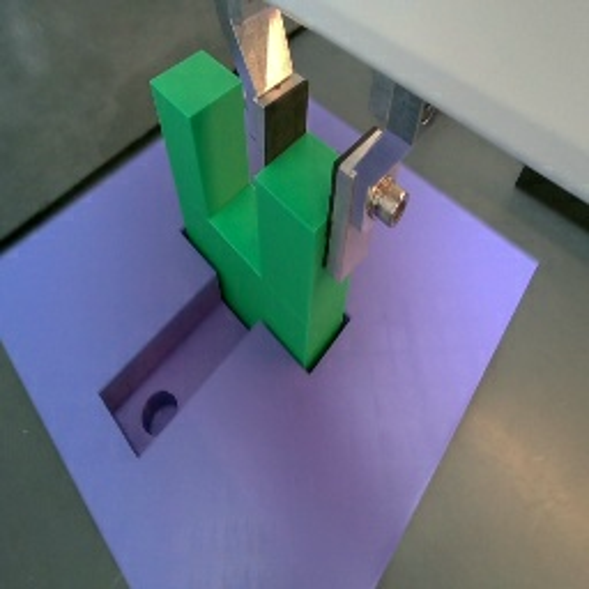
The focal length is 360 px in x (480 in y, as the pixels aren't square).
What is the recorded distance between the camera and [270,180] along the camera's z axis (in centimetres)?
13.4

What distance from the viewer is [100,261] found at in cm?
20.7

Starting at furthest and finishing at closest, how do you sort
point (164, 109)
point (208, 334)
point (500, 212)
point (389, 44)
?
point (500, 212), point (208, 334), point (164, 109), point (389, 44)

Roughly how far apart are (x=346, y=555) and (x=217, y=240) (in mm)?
125

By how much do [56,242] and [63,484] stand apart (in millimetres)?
105

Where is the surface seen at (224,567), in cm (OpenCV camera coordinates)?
(-2.5, 8.0, 14.1)

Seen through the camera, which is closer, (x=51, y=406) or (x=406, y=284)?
(x=51, y=406)

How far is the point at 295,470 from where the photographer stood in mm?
157

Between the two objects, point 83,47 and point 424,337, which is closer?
point 424,337

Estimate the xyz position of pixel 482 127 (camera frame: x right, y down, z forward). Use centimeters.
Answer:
(3.6, -2.4, 6.7)

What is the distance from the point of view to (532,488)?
0.670 ft

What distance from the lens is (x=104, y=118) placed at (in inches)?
12.34

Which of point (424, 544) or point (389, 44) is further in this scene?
point (424, 544)

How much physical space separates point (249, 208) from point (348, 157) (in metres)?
0.089

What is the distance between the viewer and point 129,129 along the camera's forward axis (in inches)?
12.83

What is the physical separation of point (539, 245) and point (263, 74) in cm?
26.5

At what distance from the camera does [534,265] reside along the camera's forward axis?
0.207 metres

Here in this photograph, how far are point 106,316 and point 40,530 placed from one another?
0.096m

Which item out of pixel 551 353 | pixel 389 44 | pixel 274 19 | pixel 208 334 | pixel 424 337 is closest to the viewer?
pixel 389 44

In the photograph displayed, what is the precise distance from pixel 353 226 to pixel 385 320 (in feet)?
0.266

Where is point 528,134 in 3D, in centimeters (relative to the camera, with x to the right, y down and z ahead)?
(4.2, -2.1, 6.2)

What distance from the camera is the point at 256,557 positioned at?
0.467 feet

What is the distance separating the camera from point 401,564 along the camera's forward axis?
0.188m
